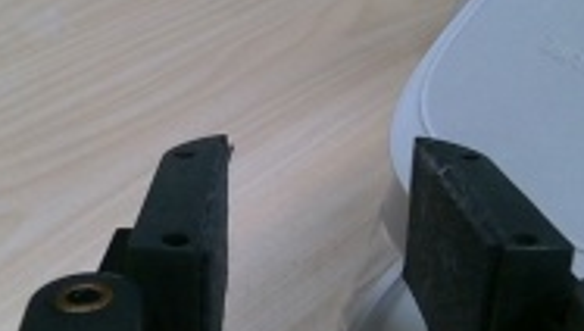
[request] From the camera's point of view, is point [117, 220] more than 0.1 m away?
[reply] yep
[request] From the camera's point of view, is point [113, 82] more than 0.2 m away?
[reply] yep
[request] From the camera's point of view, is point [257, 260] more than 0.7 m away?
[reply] nope
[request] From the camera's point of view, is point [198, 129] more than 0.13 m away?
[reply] yep
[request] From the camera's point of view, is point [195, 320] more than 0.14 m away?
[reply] nope
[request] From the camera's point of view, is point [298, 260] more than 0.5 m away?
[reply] nope
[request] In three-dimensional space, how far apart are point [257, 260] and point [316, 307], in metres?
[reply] 0.030 m
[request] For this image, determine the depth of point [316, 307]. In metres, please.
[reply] 0.259 m
